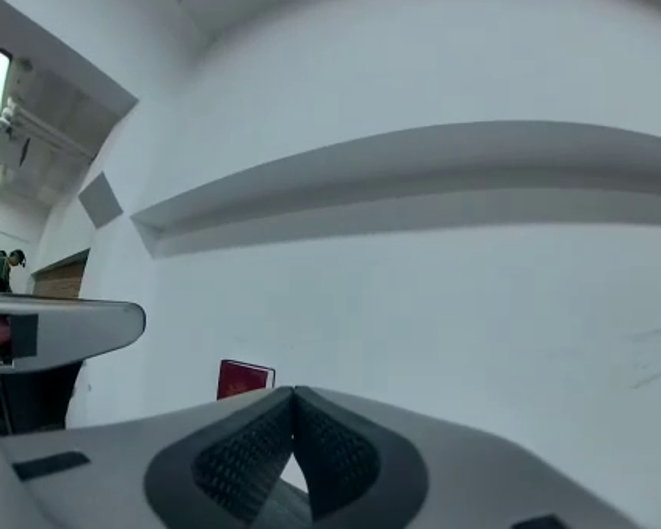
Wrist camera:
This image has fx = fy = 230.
distance camera the point at column 425, row 265 ~20.4 inches
Report the depth value at the point at column 123, row 395. ~25.4 inches
Check whether the distance from the camera to the point at column 401, row 340 exceeds 8 inches. Yes
Okay, the point at column 417, row 196 versus the point at column 162, row 163: which one's closer to the camera? The point at column 417, row 196
Between the point at column 174, row 406 and the point at column 401, row 340, what's the distance? ~30.7 inches
how far away is the point at column 162, row 163 from the point at column 425, row 265 ~41.3 inches
